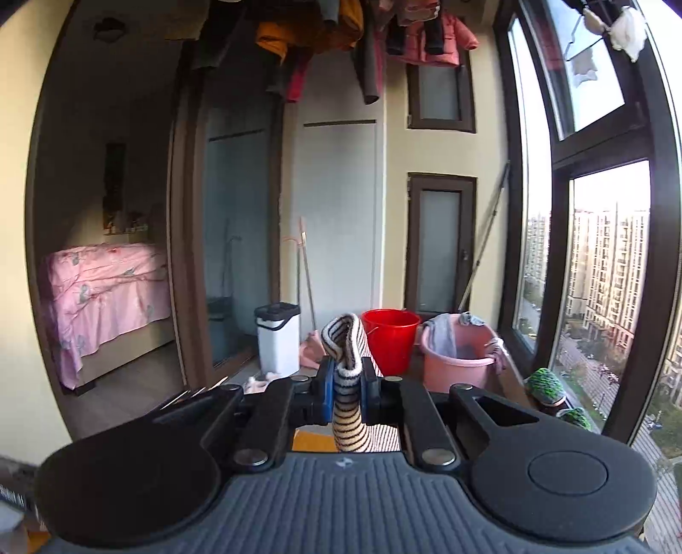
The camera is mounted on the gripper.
Would pixel <105, 358> be more than 240 cm from the camera in this shot? Answer yes or no.
Answer:
no
Would pixel <432, 29> be more than 60 cm from the camera in this shot? Answer yes or no.
Answer:
yes
Would pixel <328, 67> be more than 400 cm from the camera in this shot? Answer yes or no.
Answer:
no
Would pixel <342, 79> be more than 82 cm from the camera in this shot? Answer yes or no.
Answer:
yes
Would pixel <514, 190> be more than 400 cm from the camera in this shot? Answer yes or no.
Answer:
no
